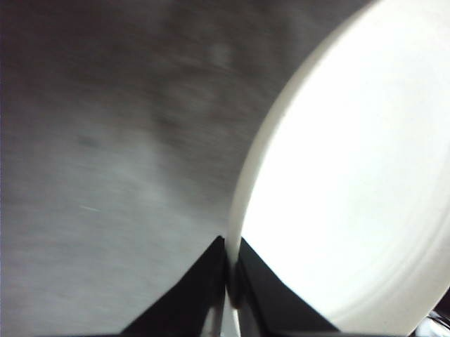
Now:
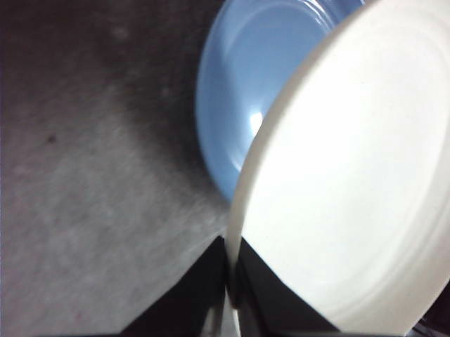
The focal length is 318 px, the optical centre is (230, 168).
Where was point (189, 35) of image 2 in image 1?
hidden
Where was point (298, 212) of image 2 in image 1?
out of view
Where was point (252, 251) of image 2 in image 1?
on the gripper
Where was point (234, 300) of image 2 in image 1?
on the gripper
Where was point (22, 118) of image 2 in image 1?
hidden
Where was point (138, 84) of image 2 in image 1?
hidden
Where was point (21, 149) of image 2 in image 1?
hidden
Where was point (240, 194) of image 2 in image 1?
moved
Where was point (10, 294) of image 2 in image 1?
hidden
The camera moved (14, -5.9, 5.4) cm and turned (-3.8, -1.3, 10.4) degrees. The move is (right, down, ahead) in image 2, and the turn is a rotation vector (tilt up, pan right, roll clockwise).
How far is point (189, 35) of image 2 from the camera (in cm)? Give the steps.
Same point in image 1: hidden, so can't triangulate
Depth by eye ≈ 20.8 cm
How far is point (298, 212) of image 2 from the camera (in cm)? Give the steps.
Same point in image 1: out of view, so can't triangulate
Depth by eye ≈ 14.4 cm
